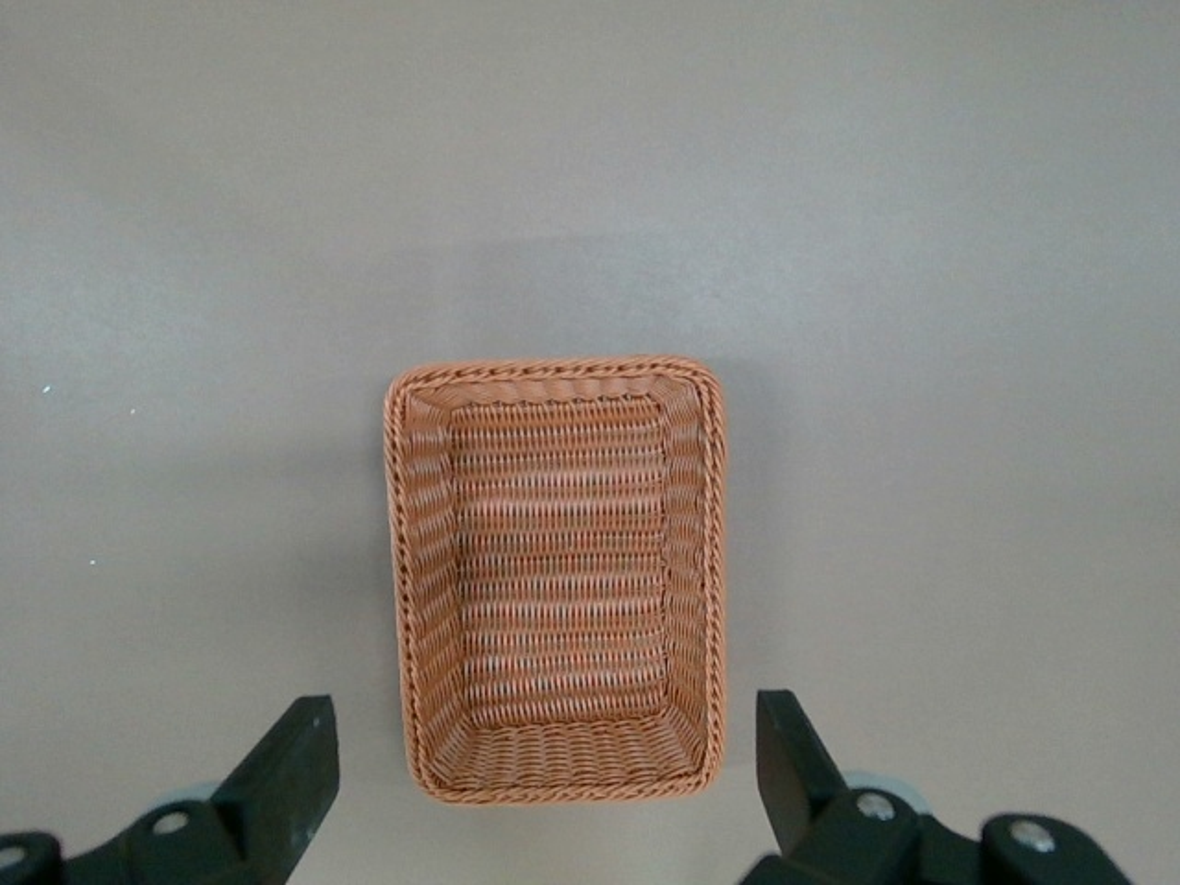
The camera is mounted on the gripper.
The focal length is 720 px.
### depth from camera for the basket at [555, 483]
57.0 centimetres

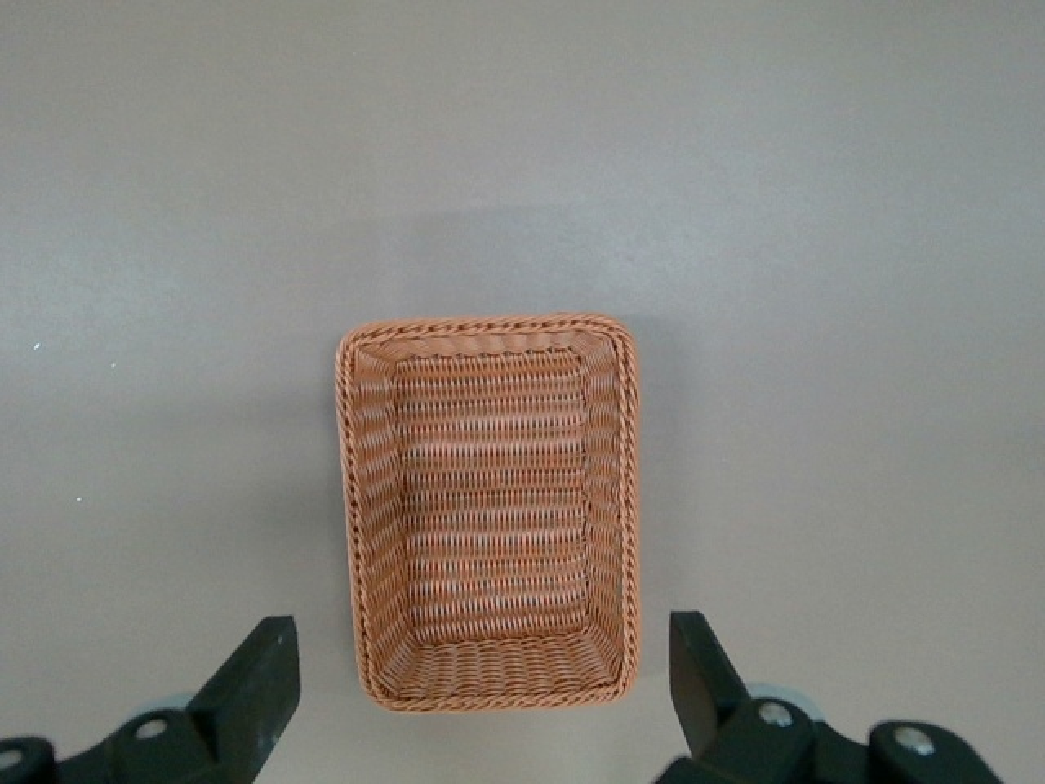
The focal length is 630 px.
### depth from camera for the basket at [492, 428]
57.0 centimetres

